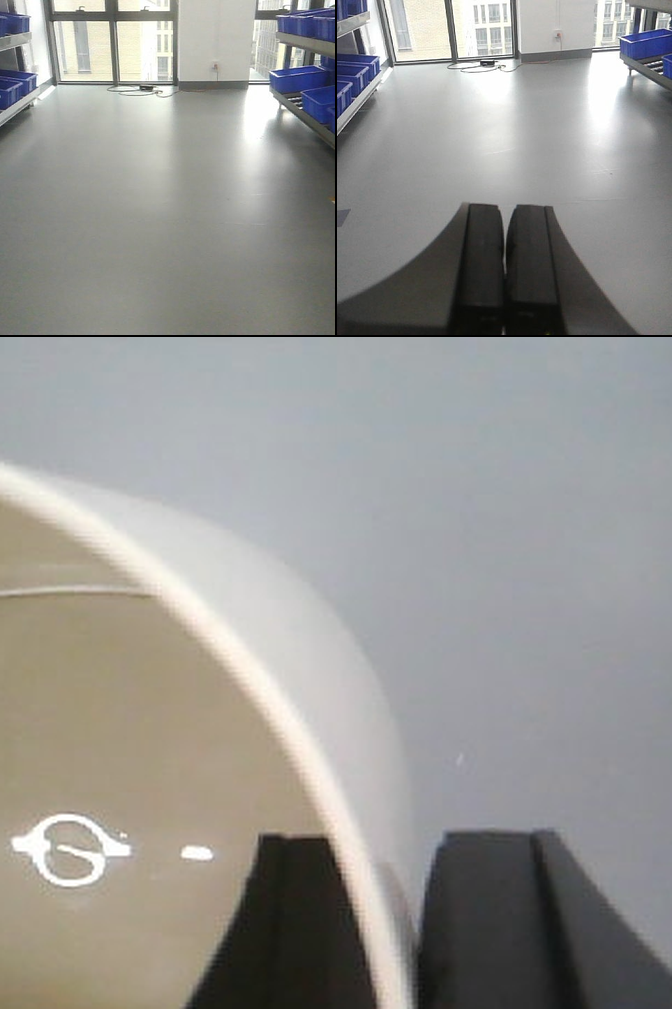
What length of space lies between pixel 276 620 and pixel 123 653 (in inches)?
2.28

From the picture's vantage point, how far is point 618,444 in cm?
157.8

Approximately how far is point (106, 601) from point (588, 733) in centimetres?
117.0

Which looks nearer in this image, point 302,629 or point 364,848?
point 364,848

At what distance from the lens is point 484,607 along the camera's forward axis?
1426 millimetres

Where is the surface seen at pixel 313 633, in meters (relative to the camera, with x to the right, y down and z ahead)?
(-0.003, -0.005, 0.146)

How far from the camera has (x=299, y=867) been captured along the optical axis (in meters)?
0.11

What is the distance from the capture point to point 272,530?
1.45 metres

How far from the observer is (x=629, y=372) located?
1647 mm

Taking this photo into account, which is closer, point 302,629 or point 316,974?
point 316,974

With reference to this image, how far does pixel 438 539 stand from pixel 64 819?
1.35 m

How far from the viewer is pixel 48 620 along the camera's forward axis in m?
0.17

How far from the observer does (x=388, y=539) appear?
149.5 cm

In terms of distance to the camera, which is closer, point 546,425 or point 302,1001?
point 302,1001

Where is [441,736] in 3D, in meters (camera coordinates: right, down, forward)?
(0.128, 0.076, 1.314)

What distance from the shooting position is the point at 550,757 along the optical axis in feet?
4.19

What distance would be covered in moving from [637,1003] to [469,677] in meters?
1.28

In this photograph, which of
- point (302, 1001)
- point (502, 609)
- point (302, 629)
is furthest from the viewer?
point (502, 609)

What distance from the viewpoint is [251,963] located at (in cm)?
9.7

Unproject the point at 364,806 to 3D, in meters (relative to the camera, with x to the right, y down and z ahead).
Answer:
(0.003, 0.013, 0.106)

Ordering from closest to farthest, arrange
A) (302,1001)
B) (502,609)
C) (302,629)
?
(302,1001) → (302,629) → (502,609)

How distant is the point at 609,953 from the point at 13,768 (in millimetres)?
121

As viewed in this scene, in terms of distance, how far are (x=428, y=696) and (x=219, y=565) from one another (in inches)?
48.40
